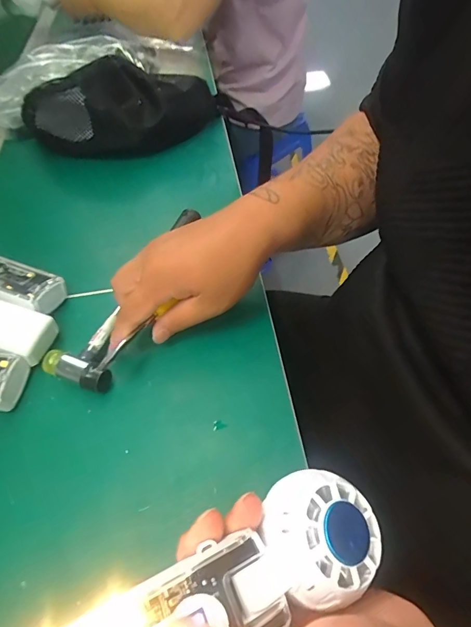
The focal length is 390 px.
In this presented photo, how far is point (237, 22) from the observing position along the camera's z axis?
0.834m

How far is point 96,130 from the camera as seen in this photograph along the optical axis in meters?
0.516

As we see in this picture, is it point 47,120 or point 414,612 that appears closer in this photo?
point 414,612

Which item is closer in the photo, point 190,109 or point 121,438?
point 121,438

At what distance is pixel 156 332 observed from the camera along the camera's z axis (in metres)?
0.342

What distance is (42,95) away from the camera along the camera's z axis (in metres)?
0.481

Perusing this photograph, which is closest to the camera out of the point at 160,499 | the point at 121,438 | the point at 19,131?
the point at 160,499

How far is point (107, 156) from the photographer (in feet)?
1.810

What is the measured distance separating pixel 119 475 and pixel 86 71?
0.470 m

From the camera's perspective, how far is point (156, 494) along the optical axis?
0.946 ft

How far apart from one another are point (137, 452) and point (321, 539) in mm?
173

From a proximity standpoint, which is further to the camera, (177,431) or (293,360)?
(293,360)

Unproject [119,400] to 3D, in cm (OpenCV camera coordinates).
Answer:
(-10.1, 7.6, 33.7)

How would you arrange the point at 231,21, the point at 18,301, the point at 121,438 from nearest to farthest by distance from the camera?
the point at 121,438, the point at 18,301, the point at 231,21

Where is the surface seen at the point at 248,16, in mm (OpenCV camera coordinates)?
(28, -632, 823)

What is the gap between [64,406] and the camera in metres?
0.334

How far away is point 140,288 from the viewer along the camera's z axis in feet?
1.027

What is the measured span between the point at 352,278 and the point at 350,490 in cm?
25.5

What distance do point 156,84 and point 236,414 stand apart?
0.435 metres

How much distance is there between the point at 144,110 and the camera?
0.504m

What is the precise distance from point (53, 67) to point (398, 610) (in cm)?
75.3

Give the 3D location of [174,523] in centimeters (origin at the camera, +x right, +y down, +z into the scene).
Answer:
(-4.3, 14.9, 27.5)

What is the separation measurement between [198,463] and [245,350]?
108 millimetres
